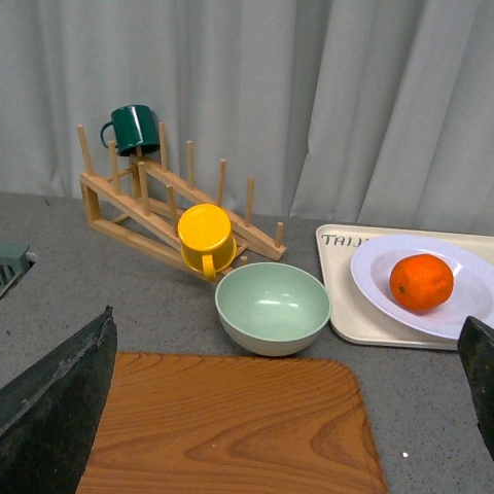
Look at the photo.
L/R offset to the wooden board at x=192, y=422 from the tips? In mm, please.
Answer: 61 millimetres to the left
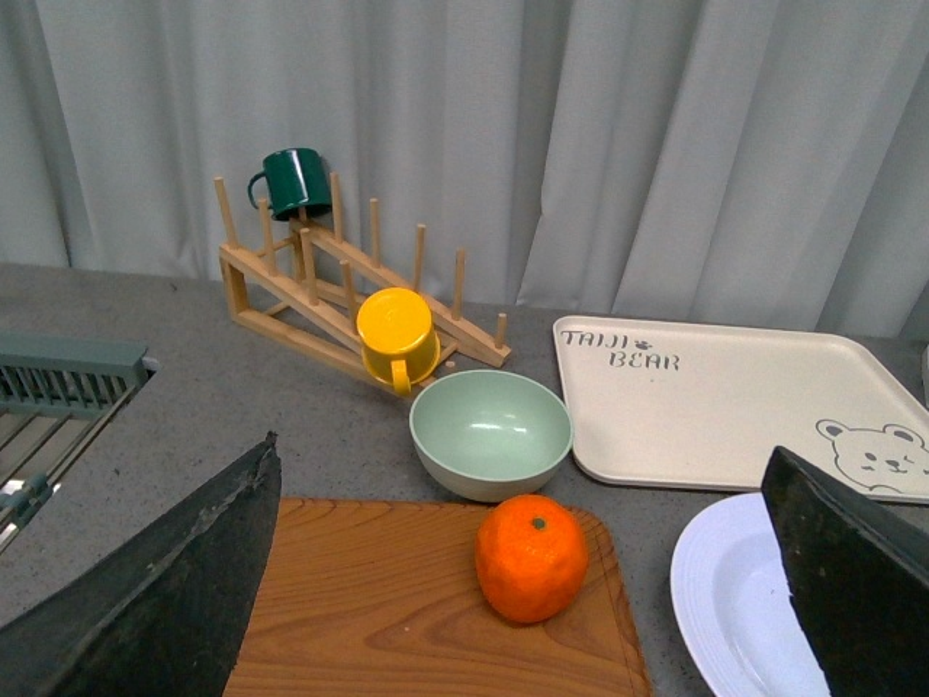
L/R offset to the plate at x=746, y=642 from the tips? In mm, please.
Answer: 177 millimetres to the right
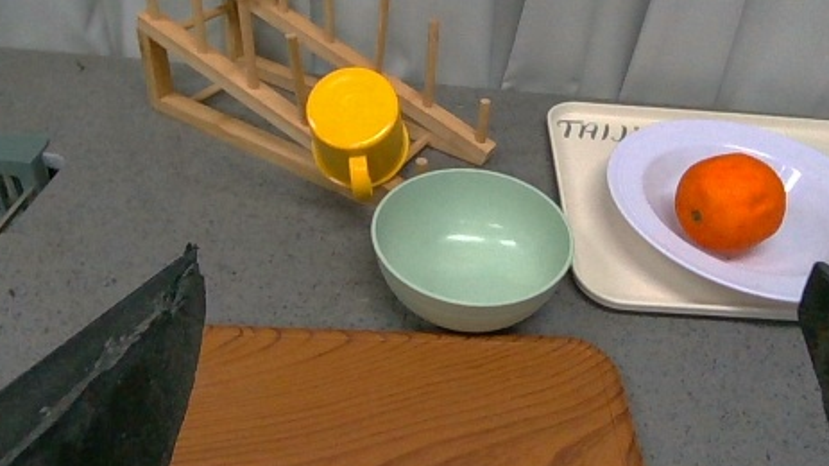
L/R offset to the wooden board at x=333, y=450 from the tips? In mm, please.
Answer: 63 millimetres to the left
